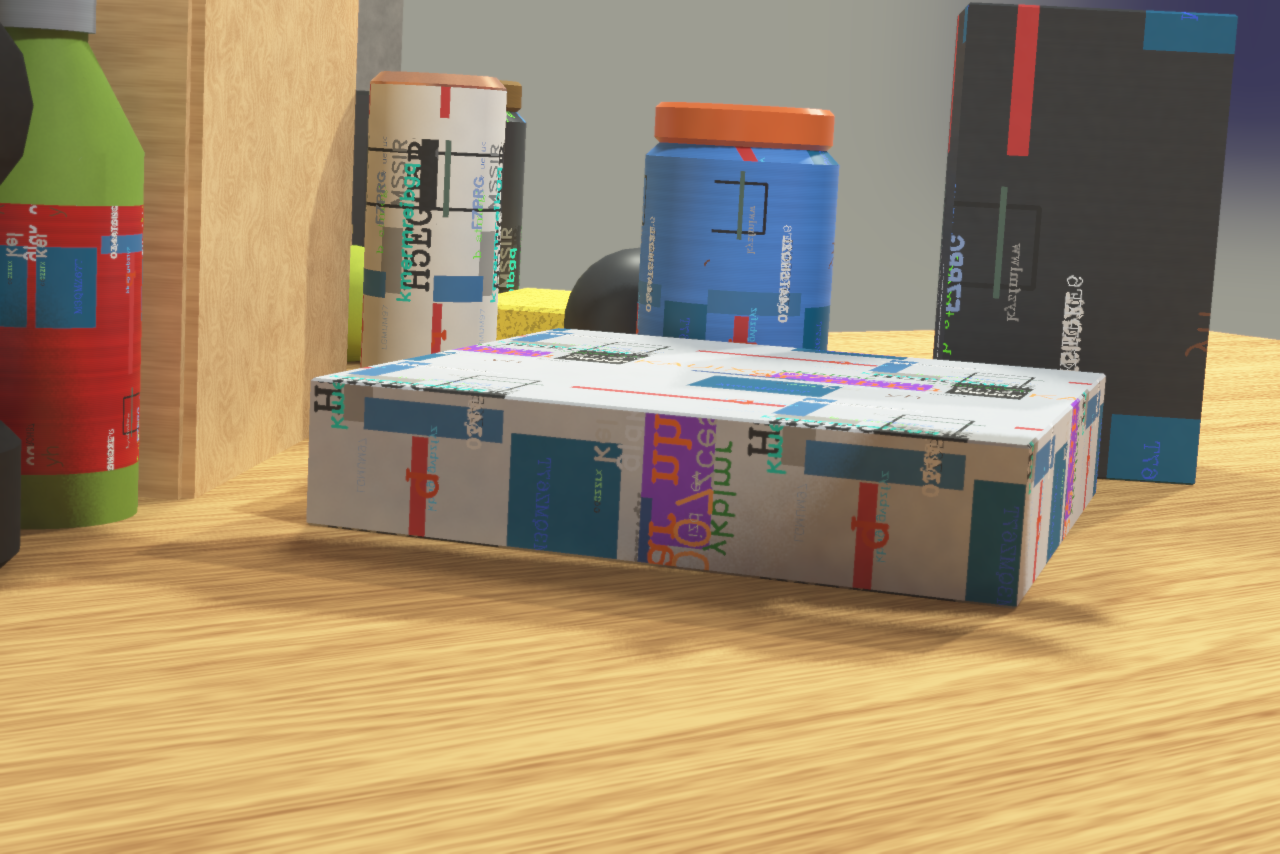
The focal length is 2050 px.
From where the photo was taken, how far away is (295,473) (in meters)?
0.667

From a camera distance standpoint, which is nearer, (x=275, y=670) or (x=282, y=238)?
(x=275, y=670)

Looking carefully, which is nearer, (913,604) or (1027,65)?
(913,604)

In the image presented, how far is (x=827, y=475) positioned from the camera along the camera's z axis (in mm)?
533

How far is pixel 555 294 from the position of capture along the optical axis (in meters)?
1.016

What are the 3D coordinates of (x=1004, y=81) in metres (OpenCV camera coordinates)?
(0.129, -0.123, 0.728)

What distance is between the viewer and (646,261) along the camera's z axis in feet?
2.515

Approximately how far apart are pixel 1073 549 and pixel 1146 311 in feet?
0.519

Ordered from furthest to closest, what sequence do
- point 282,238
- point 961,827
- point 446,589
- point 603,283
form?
point 603,283 → point 282,238 → point 446,589 → point 961,827

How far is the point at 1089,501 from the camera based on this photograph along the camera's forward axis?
0.688 meters

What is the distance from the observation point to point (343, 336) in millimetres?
788

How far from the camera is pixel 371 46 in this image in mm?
6168

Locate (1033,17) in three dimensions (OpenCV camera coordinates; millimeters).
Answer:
(139, -145, 724)

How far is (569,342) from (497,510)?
0.519 ft

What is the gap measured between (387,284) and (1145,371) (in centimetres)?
28.5

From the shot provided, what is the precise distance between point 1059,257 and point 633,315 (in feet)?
0.649

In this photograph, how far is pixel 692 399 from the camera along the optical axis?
57.2 centimetres
